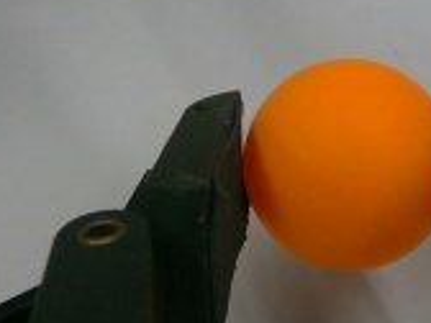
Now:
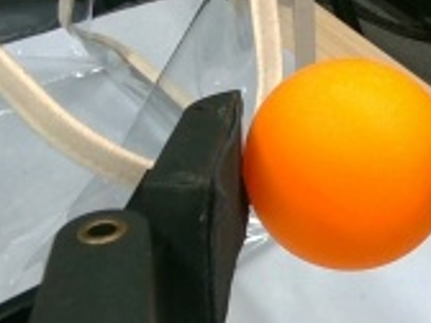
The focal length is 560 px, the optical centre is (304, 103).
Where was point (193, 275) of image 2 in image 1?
on the gripper
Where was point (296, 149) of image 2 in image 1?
moved
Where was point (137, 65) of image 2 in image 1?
out of view
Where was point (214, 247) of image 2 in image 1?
on the gripper
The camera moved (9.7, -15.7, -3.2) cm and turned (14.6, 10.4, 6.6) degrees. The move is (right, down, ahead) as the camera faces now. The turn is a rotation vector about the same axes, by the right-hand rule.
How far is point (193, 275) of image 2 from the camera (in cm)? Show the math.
Same point in image 1: it moves with the camera, so can't triangulate
Depth by eye ≈ 7.3 cm
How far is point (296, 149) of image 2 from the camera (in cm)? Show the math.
Same point in image 1: it moved, so can't triangulate
Depth by eye ≈ 8.9 cm
